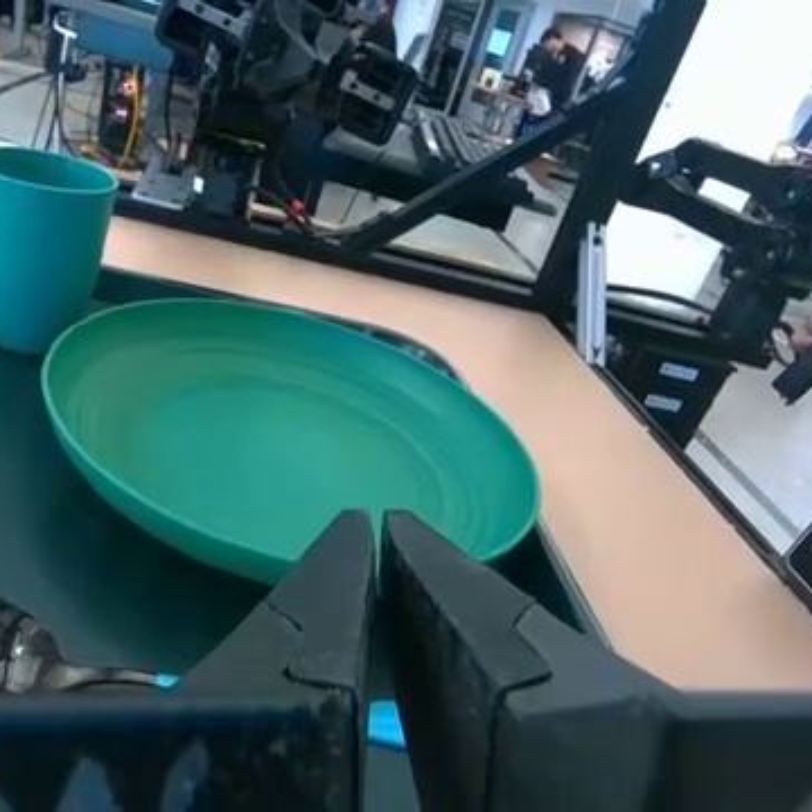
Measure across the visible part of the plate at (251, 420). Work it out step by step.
Actual size ≈ 23.6 cm
Edge pixels: (44, 368), (528, 529)
Apparent size = √((528 − 44)² + (529 − 368)²) = 510 px
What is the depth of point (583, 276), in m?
0.736
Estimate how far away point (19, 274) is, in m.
0.392
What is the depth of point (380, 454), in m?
0.408
